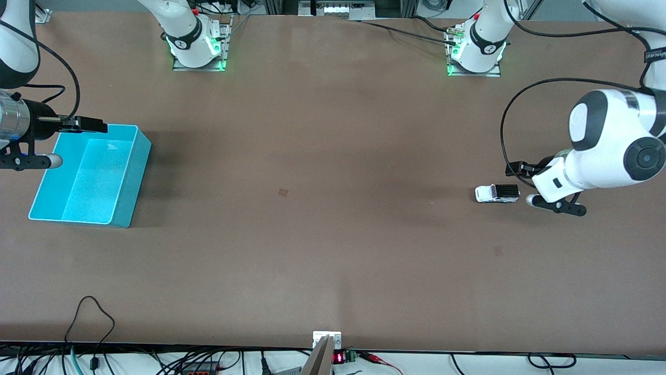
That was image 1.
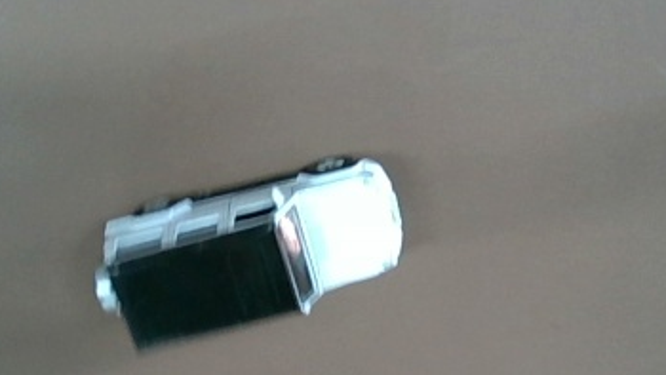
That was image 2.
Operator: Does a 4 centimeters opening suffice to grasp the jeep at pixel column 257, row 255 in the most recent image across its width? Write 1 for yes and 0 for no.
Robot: 0
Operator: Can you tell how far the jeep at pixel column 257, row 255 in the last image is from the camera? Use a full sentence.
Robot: The photo places the jeep at pixel column 257, row 255 in the last image at a depth of 29.6 centimeters.
